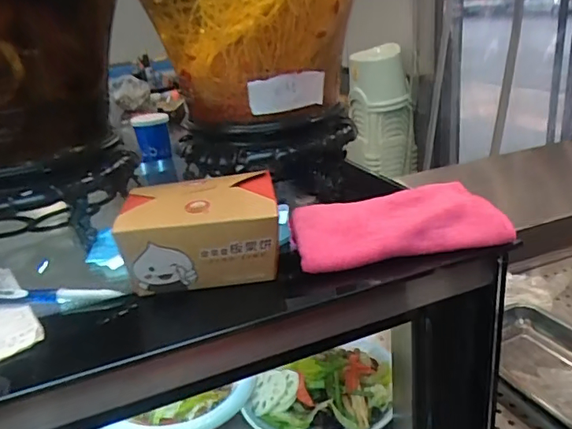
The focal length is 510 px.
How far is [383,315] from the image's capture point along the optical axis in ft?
1.44

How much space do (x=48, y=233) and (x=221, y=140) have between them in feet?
0.64

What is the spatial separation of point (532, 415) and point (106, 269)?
0.66m

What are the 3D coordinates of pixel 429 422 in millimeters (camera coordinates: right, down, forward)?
(199, 287, 704)

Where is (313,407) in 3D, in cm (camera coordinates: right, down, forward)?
(3.4, 23.1, 61.1)

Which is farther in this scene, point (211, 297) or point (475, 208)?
point (475, 208)

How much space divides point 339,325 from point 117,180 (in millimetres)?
280

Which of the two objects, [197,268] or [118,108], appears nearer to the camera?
[197,268]

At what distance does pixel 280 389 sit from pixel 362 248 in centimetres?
27.9

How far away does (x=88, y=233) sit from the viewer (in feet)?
1.62

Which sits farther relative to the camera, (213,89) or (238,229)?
(213,89)

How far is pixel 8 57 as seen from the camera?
41.4cm

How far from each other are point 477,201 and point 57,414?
393mm

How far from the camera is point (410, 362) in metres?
0.60

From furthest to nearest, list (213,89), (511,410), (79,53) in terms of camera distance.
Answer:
(511,410), (213,89), (79,53)

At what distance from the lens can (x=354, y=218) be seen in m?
0.47

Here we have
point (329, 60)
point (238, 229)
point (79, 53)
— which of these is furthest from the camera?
point (329, 60)

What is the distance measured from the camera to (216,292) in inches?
16.64

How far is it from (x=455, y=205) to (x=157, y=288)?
0.898 ft

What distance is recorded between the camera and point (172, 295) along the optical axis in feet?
1.37

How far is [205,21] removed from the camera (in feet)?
1.77

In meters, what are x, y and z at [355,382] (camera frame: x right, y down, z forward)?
(0.088, 0.211, 0.642)

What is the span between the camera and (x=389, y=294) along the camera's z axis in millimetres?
427
